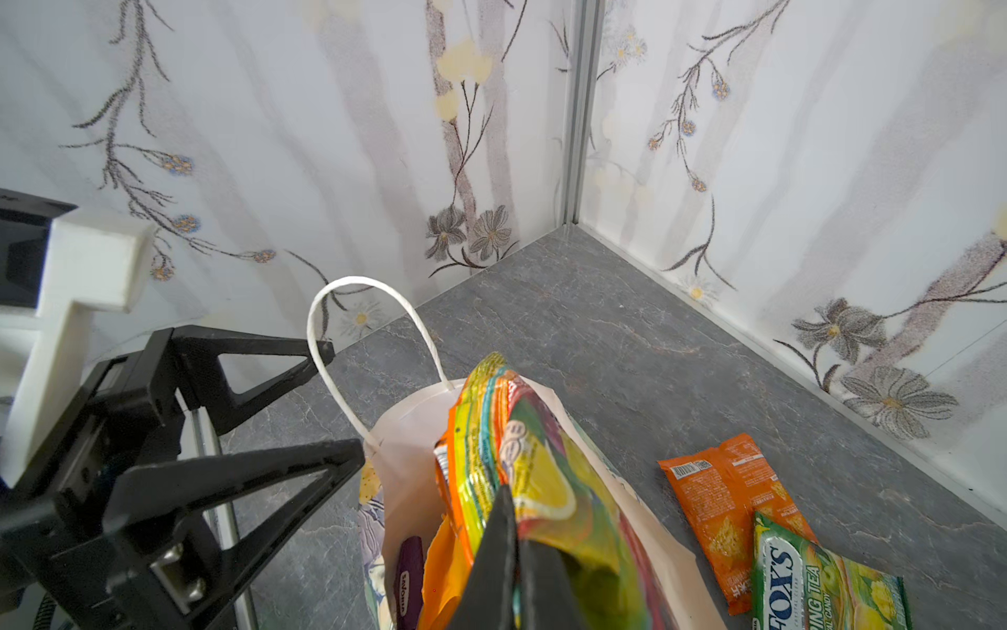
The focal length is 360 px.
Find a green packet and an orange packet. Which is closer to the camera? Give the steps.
Green packet: pixel (816, 591), depth ≈ 35.2 cm
Orange packet: pixel (725, 482), depth ≈ 41.9 cm
Compare the depths: 35.2 < 41.9
Closer to the camera: green packet
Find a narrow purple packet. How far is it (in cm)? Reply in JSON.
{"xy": [410, 552], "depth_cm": 26.0}
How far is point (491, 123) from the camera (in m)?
0.58
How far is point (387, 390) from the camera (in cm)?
53.5
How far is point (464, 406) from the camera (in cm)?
11.5
